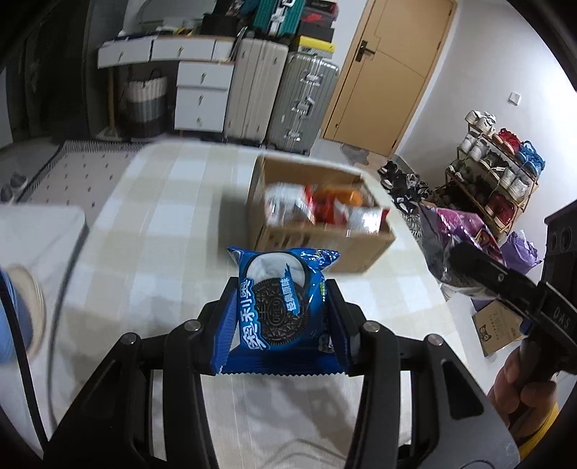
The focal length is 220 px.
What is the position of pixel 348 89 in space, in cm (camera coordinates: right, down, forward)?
(72.1, -151.7, 201.1)

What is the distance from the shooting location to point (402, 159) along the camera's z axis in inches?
106.42

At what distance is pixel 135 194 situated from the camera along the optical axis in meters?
0.408

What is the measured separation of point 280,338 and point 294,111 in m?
1.742

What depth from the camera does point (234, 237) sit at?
0.411m

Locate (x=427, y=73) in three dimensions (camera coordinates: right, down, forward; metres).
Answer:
(1.815, -1.940, 1.811)

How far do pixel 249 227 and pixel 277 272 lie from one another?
0.312 meters

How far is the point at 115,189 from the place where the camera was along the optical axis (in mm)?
401

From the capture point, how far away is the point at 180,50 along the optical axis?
99.1 centimetres

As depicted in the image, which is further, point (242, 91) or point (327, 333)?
point (242, 91)

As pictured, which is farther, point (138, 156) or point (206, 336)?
point (138, 156)

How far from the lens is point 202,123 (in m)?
1.553

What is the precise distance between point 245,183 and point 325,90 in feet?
4.476

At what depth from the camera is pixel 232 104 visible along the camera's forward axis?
1445 millimetres

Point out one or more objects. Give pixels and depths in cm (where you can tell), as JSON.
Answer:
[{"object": "small cardboard box", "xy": [498, 328]}, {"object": "blue Oreo packet", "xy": [280, 299], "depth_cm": 10.9}, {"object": "open cardboard box", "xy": [317, 235], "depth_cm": 32.1}, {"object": "wooden door", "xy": [390, 72], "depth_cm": 185.3}, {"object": "shoe rack", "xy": [498, 173]}, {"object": "purple bag", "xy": [451, 231]}]

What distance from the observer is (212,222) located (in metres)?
0.421

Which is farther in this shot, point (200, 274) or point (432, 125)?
point (432, 125)

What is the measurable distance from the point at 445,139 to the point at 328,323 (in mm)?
2835
